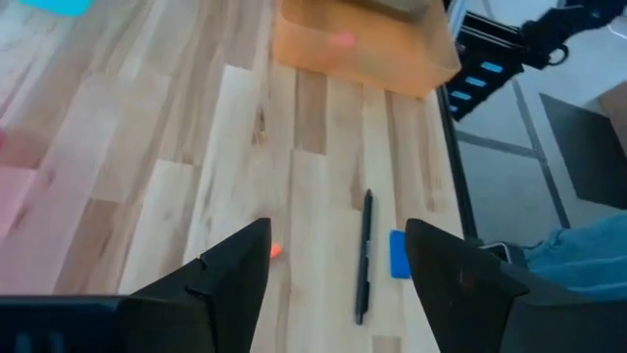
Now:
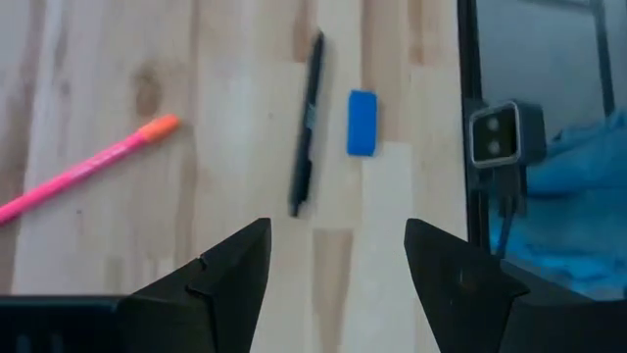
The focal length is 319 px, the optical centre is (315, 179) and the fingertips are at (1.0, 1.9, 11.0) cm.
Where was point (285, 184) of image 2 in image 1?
[351, 299]
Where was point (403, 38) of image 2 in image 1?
[420, 194]
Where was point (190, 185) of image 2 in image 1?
[286, 299]
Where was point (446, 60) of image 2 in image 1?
[450, 209]
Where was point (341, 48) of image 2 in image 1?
[382, 201]
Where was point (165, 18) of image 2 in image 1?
[272, 176]
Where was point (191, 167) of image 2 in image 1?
[287, 284]
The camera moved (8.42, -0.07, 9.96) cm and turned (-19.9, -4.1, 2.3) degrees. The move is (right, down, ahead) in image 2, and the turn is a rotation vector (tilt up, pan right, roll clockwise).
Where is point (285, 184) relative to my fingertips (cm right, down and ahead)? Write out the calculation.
In image 1: (351, 299)
Lens distortion: small
With the camera's turn undone = (351, 299) rotated by (19.9, 4.1, -2.3) degrees = (374, 182)
Shift in x = 374 - 285 = 89 px
Pixels from centre = 374 - 315 = 59 px
Depth = (focal length * move right - pixels from centre * move ahead) / shift = (319 * 8.42 - 59 * 9.96) / 89 = (2685.98 - 587.64) / 89 = 2098.34 / 89 = 23.6 cm
Right of the camera = (x - centre x) * depth / focal length = (285 - 315) * 23.6 / 319 = -2.2 cm
Down from the camera = (y - centre y) * depth / focal length = (184 - 179) * 23.6 / 319 = 0.4 cm
From the fingertips = (right, down, depth) - fingertips = (-2.2, 0.4, 23.6) - (1.0, 1.9, 11.0) = (-3.2, -1.5, 12.6) cm
Between the fingers? no
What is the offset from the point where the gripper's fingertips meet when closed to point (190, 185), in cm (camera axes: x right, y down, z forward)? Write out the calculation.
In image 1: (286, 299)
Lens distortion: small
With the camera's turn undone = (286, 299) rotated by (19.9, 4.1, -2.3) degrees = (313, 183)
Shift in x = 313 - 190 = 123 px
Pixels from centre = 313 - 315 = -2 px
Depth = (focal length * move right - pixels from centre * move ahead) / shift = (319 * 8.42 - (-2) * 9.96) / 123 = (2685.98 - (-19.92)) / 123 = 2705.9 / 123 = 22.0 cm
Right of the camera = (x - centre x) * depth / focal length = (190 - 315) * 22.0 / 319 = -8.6 cm
Down from the camera = (y - centre y) * depth / focal length = (185 - 179) * 22.0 / 319 = 0.4 cm
From the fingertips = (right, down, depth) - fingertips = (-8.6, 0.4, 22.0) - (1.0, 1.9, 11.0) = (-9.6, -1.5, 11.0) cm
Between the fingers? no
